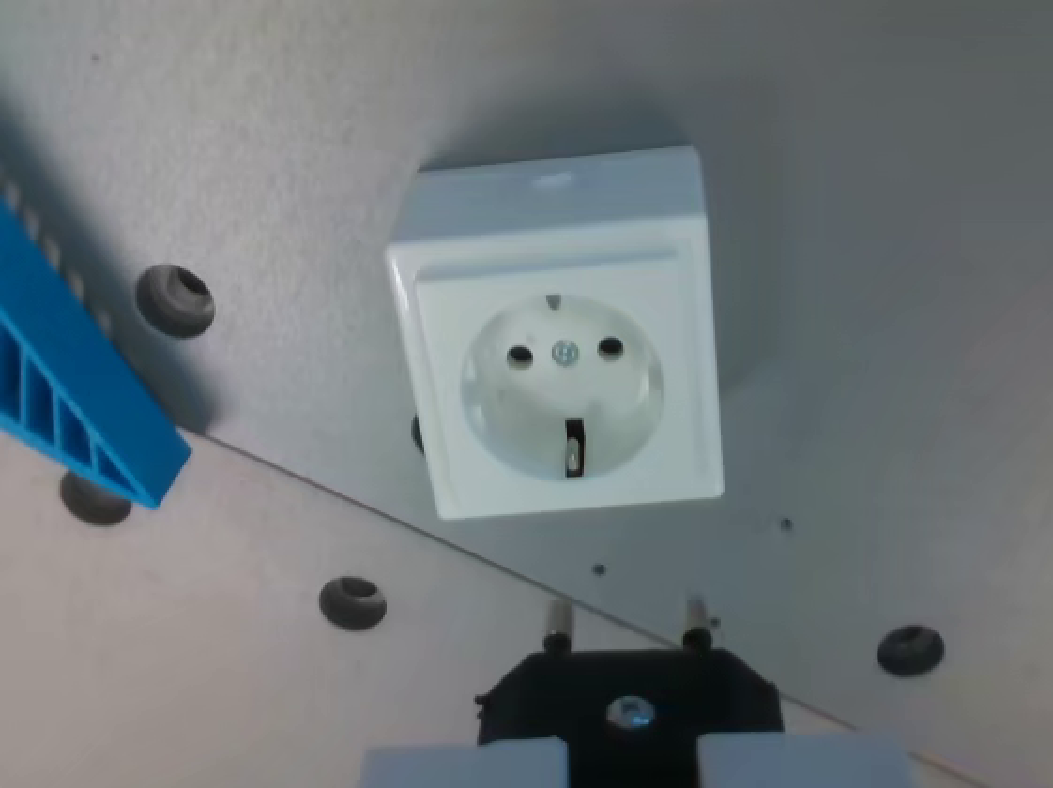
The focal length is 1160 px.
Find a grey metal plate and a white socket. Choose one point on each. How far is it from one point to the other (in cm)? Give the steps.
Grey metal plate: pixel (958, 186), depth ≈ 25.2 cm
White socket: pixel (552, 276), depth ≈ 21.1 cm
Offset across the image ≈ 9.0 cm
Depth offset = 25.2 − 21.1 = 4.1 cm
Distance = √(offset across the image² + depth offset²) = √(9.0² + 4.1²) = 9.9 cm
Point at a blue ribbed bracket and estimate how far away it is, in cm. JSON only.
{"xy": [72, 402], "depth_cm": 24.7}
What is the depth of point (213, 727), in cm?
33.5
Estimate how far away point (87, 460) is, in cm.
25.7
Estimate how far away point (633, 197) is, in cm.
22.1
